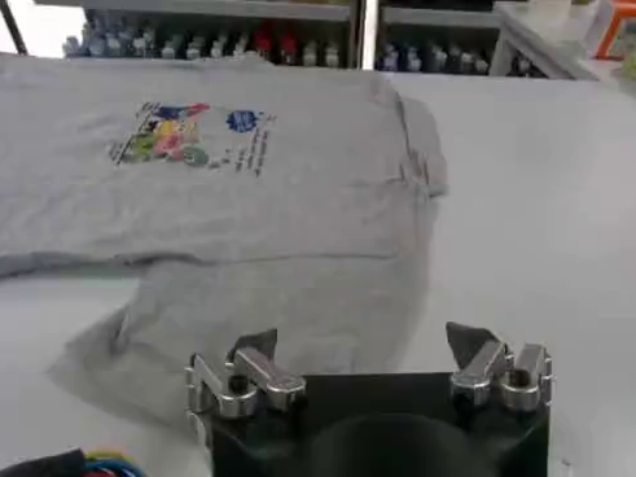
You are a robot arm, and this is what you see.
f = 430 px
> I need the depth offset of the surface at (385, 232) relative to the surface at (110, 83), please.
approximately -22.1 cm
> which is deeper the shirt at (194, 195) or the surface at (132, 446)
the shirt at (194, 195)
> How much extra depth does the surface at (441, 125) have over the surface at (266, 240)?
approximately 17.0 cm
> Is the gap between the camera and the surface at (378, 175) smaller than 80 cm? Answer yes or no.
yes
